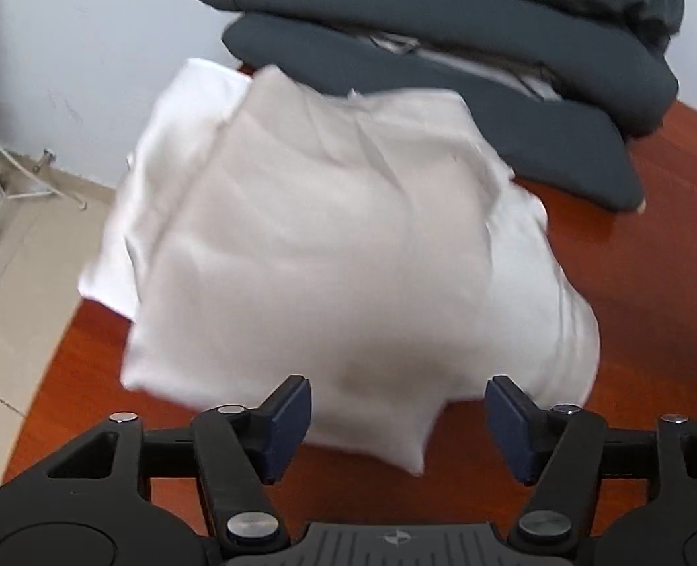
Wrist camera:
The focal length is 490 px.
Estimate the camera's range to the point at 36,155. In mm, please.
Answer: 1144
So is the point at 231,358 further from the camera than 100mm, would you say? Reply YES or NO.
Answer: YES
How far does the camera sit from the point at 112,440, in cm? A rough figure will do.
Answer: 9
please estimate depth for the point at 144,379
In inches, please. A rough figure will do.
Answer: 9
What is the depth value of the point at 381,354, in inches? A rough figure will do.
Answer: 10
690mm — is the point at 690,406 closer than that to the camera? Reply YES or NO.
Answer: YES
